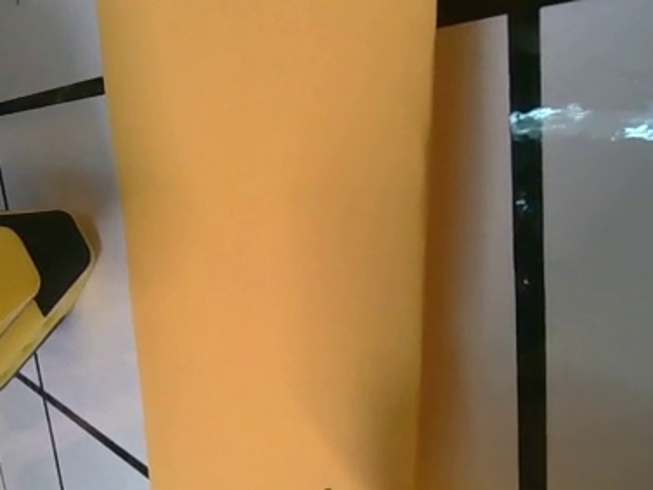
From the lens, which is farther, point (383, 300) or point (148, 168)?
point (148, 168)

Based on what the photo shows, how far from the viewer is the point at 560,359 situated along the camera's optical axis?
0.256 feet

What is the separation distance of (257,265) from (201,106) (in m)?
0.030

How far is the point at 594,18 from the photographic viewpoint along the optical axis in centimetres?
6.8

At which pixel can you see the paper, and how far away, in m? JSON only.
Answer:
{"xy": [262, 165], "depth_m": 0.111}

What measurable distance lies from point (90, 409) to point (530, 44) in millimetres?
176

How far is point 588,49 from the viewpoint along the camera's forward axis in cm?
6.9

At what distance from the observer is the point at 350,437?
10.6 centimetres

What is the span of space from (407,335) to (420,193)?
0.020 metres

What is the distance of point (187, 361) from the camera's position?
0.471ft

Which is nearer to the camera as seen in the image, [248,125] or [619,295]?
[619,295]

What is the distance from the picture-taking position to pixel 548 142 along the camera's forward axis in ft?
0.244

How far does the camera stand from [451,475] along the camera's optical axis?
94mm

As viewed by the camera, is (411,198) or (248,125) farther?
(248,125)

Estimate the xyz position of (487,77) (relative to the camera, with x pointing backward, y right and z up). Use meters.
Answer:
(-0.078, 0.018, 0.019)

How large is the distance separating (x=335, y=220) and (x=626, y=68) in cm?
4.5

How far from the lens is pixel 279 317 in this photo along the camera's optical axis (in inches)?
4.54

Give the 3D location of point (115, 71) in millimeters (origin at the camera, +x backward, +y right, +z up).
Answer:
(-143, -44, 36)
